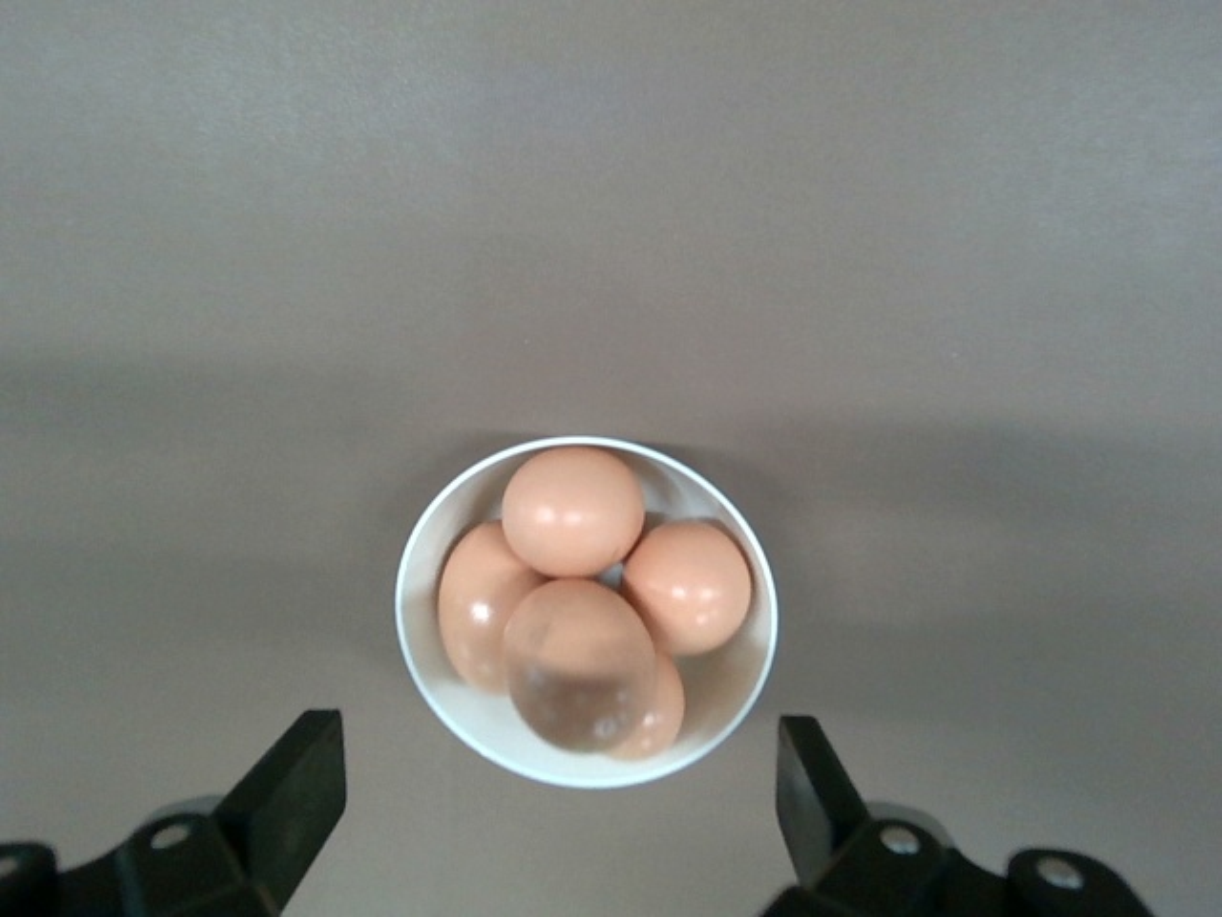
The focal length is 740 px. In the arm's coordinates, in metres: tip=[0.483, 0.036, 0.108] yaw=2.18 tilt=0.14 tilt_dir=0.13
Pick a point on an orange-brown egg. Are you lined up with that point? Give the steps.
Orange-brown egg: pixel (684, 574)
Going straight down, the gripper lands at: (584, 643)
Offset right in the image: about 0.028 m
Offset up in the image: about 0.010 m
Image right, in the arm's axes = (cos(yaw), sin(yaw)) = (cos(2.18), sin(2.18)) = (-0.572, 0.820)
Image up, in the arm's axes = (-sin(yaw), cos(yaw)) = (-0.820, -0.572)
Move = offset right * image right + offset up * image up = 0.028 * (-0.572, 0.820) + 0.010 * (-0.820, -0.572) = (-0.024, 0.017) m
Goal = tip + move = (0.483, 0.036) + (-0.024, 0.017) = (0.459, 0.053) m
Distance to move = sqrt((-0.024)^2 + 0.017^2) = 0.029 m
Lined up (within 0.02 m)? 0.029 >= 0.02, so no
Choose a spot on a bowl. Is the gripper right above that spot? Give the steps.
Bowl: pixel (722, 679)
Going straight down, the gripper lands at: (584, 643)
Offset right in the image: about 0.042 m
Offset up in the image: about -0.031 m
Image right, in the arm's axes = (cos(yaw), sin(yaw)) = (cos(2.18), sin(2.18)) = (-0.572, 0.820)
Image up, in the arm's axes = (-sin(yaw), cos(yaw)) = (-0.820, -0.572)
Move = offset right * image right + offset up * image up = 0.042 * (-0.572, 0.820) + (-0.031) * (-0.820, -0.572) = (0.001, 0.052) m
Goal = tip + move = (0.483, 0.036) + (0.001, 0.052) = (0.484, 0.088) m
Distance to move = sqrt(0.001^2 + 0.052^2) = 0.052 m
Lined up (within 0.02 m)? 0.052 >= 0.02, so no
